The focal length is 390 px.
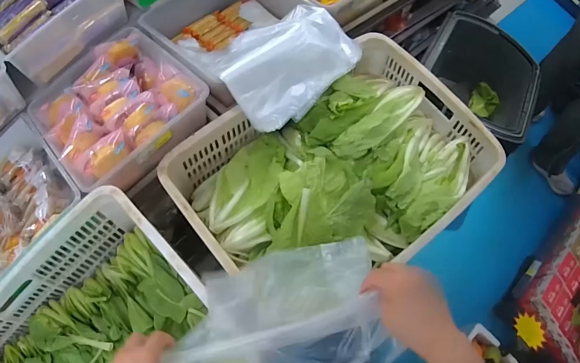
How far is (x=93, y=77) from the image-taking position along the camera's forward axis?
72.3 cm

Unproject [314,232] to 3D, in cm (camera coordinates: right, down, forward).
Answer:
(4.8, 9.8, 74.3)

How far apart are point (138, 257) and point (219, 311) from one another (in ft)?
1.01

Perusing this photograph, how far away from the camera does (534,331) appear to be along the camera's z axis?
1093mm

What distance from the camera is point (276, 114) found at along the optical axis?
753 millimetres

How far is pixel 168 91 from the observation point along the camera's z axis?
70.9cm

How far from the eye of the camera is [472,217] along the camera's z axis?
61.15 inches

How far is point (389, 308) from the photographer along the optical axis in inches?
15.78

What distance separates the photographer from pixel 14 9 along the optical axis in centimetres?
66.0

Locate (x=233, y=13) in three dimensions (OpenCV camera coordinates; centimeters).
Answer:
(-13.0, -43.6, 92.2)

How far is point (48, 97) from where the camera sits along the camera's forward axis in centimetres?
71.4

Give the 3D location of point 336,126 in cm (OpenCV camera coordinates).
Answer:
(9.6, -11.5, 79.4)

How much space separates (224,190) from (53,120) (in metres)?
0.40

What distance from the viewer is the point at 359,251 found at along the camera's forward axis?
1.770 feet
